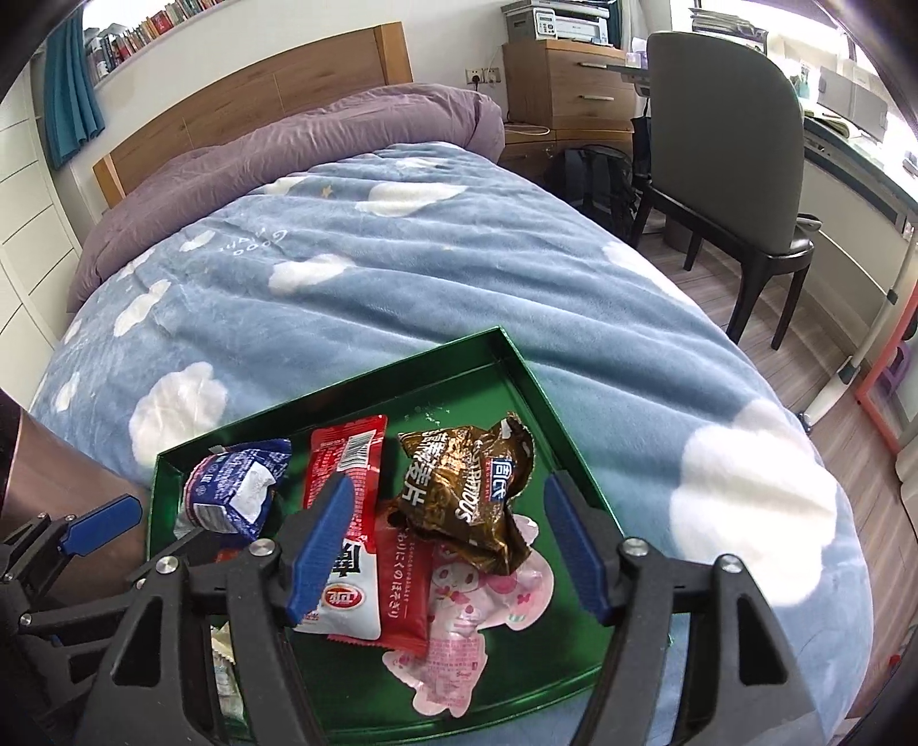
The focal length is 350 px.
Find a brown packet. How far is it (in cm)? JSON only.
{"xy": [463, 480], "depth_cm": 15.7}
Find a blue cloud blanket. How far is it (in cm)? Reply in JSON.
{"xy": [339, 270], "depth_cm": 36.8}
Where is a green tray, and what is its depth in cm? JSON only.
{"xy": [466, 381], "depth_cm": 24.9}
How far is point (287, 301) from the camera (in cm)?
35.6
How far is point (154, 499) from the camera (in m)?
0.193
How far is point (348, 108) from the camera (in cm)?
83.3
